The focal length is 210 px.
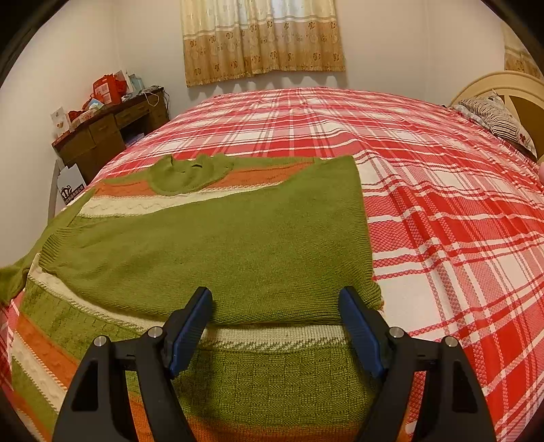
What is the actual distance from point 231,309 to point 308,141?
10.63 inches

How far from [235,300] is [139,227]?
13.2 centimetres

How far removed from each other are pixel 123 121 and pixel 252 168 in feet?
5.605

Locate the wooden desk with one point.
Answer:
(109, 136)

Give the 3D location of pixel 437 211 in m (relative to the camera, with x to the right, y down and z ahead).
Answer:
(0.169, -0.023, 0.166)

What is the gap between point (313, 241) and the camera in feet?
0.438

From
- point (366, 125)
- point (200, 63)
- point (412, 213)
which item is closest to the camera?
point (412, 213)

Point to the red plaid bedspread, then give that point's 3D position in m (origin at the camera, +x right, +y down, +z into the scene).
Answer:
[425, 190], at (0.176, -0.049, 0.191)

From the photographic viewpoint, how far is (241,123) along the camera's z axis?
0.409 metres

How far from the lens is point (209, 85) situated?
1570 mm

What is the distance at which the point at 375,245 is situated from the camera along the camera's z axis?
0.147 metres

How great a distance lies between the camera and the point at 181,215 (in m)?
0.178

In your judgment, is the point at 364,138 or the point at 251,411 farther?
the point at 364,138

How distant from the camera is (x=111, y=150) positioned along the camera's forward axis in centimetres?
110.0

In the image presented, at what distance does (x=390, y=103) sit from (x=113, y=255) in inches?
37.33

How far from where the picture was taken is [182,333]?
0.231ft

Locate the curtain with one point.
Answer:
(262,41)

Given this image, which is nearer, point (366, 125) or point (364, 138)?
point (364, 138)

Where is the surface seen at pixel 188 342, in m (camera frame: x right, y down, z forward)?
(-0.036, 0.045, 0.072)

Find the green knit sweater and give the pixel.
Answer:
[218,245]

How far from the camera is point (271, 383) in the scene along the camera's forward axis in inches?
3.33
